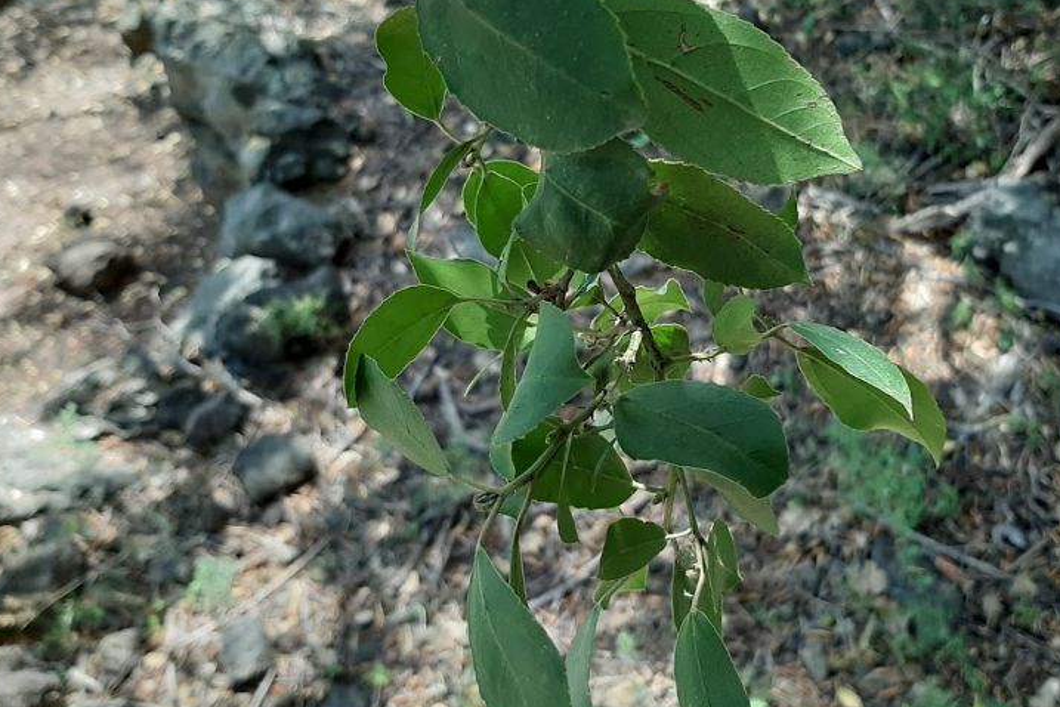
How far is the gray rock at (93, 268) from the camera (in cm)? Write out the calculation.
Edges: (49, 268), (138, 268)
Real size ≈ 26.3 cm
Size in pixels = 138 − 49 = 89 px
Focal length ≈ 1060 px
Distance = focal length × real size / size in pixels = 1060 × 26.3 / 89 = 313.2 cm
